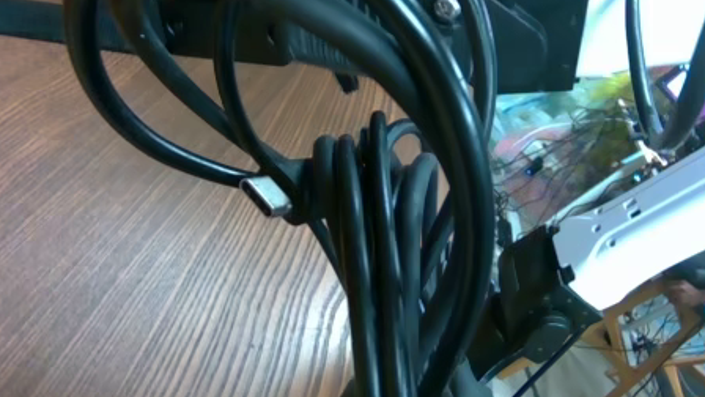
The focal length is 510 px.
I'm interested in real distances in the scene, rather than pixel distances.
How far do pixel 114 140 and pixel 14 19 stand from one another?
28.2 centimetres

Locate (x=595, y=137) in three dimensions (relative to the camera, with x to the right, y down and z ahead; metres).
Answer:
(1.185, -0.296, 2.394)

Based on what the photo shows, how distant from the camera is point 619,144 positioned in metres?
2.310

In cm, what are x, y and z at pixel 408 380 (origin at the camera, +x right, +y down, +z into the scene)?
(0.9, 2.8, 7.6)

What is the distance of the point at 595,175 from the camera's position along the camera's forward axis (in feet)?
7.868

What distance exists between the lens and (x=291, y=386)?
1.218ft

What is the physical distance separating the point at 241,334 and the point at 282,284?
2.46 inches

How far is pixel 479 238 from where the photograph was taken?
3.00 inches

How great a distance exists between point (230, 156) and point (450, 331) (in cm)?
41.2

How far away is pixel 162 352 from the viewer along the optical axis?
33.2 cm

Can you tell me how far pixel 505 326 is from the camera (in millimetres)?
402

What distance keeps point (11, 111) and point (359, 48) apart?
0.385 meters

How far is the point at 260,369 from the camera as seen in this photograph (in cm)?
36.4

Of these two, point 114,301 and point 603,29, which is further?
point 114,301

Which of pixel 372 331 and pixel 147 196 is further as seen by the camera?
pixel 147 196

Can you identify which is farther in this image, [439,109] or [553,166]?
[553,166]

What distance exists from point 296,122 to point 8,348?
0.349 meters

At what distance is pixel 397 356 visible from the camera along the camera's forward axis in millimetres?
77

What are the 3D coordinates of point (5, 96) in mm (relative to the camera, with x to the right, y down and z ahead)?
(-237, -69, 376)

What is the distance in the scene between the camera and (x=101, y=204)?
1.213ft

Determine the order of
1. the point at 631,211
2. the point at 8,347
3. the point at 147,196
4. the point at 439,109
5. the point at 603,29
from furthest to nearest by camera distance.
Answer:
the point at 147,196
the point at 631,211
the point at 8,347
the point at 603,29
the point at 439,109

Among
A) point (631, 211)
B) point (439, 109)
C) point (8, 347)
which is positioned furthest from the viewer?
point (631, 211)

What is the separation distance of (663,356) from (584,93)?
4.222 feet
